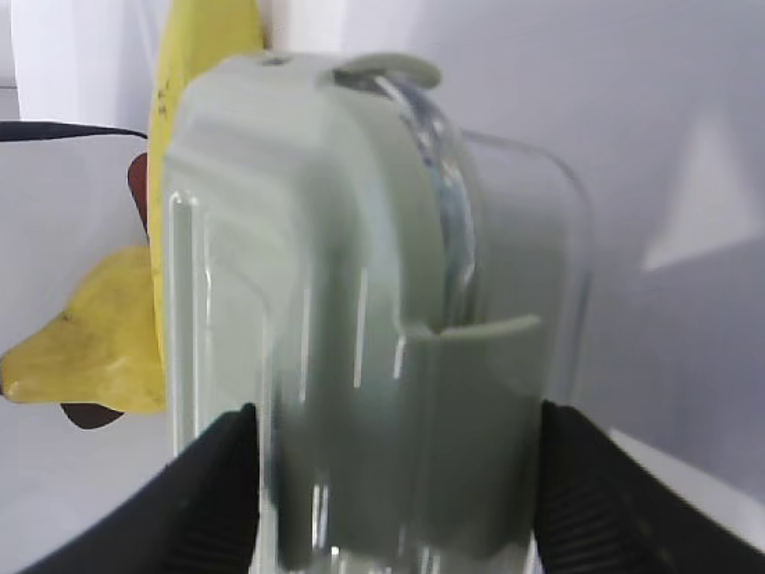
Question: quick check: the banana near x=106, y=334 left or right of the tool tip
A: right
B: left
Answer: B

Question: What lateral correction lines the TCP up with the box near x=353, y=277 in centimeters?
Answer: Left by 0.5 centimetres.

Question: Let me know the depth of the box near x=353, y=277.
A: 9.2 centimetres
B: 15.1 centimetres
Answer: A

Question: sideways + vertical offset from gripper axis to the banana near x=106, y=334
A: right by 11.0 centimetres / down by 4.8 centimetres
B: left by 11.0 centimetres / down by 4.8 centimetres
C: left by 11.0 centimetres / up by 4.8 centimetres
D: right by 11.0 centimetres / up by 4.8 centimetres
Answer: B

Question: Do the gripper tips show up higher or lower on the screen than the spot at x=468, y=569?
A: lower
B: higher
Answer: B

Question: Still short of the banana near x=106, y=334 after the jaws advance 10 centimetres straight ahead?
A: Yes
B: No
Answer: A

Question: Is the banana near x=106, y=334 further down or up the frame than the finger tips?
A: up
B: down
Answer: A

